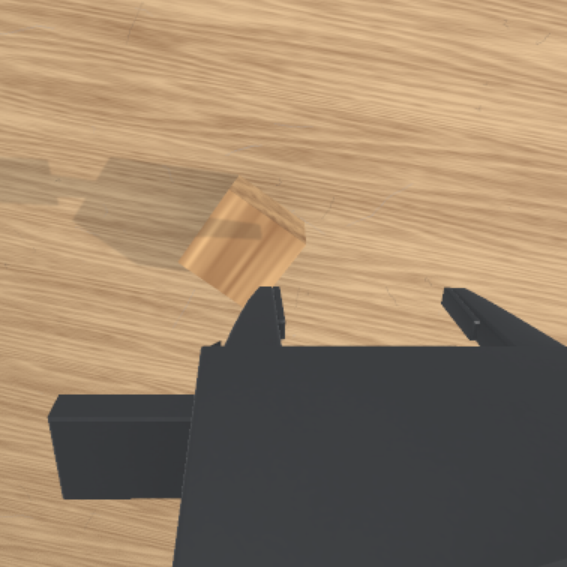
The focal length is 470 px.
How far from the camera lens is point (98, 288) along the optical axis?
21.0cm

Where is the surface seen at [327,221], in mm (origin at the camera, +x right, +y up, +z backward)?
(18, 26, -196)

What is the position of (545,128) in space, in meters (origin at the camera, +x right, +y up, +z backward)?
(0.098, 0.059, -0.182)

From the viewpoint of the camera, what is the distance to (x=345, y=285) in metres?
0.207

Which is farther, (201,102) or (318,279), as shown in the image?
(318,279)

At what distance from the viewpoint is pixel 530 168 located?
0.187m

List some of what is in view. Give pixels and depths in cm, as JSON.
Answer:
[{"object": "cube", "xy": [245, 243], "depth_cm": 16.6}]

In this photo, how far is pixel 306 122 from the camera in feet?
0.597

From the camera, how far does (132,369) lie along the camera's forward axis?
22.5 cm

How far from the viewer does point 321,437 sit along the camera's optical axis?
0.051 m

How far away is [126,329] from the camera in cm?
21.7

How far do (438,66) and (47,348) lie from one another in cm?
20.9

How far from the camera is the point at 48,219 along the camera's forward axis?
198 mm

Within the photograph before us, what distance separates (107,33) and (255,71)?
0.059m

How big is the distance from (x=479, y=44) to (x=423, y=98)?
0.026 m

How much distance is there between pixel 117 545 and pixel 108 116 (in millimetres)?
226
